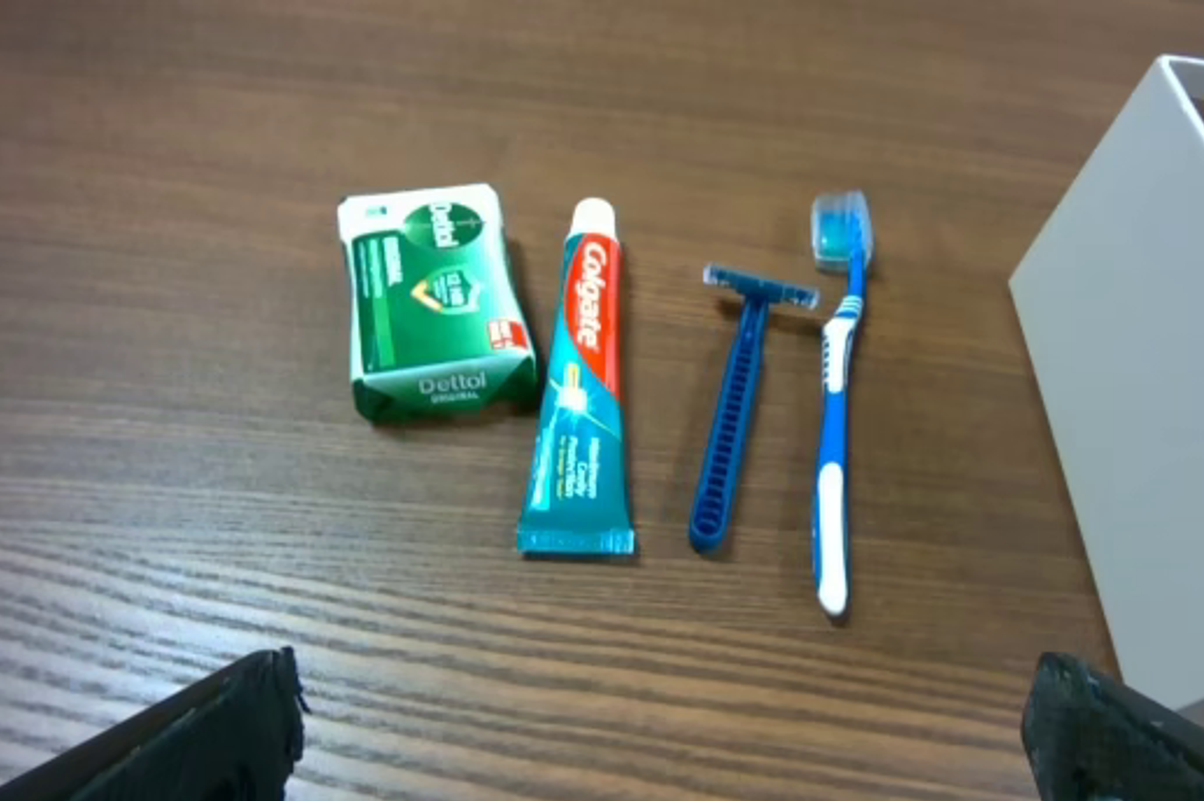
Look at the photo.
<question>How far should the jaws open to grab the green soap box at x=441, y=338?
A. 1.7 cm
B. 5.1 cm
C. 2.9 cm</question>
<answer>B. 5.1 cm</answer>
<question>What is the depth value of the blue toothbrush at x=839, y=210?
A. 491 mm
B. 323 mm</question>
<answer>B. 323 mm</answer>
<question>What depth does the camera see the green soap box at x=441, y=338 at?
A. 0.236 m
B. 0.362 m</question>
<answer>A. 0.236 m</answer>
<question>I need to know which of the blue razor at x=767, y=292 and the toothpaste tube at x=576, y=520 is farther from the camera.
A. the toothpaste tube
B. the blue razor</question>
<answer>B. the blue razor</answer>
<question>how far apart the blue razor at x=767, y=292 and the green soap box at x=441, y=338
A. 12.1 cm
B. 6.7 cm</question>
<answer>A. 12.1 cm</answer>
